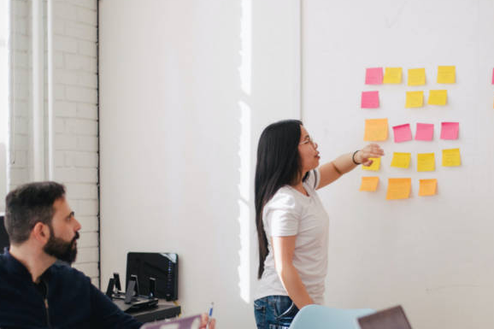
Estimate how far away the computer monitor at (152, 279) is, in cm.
426.2
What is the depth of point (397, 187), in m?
3.69
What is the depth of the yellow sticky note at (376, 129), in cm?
371.8
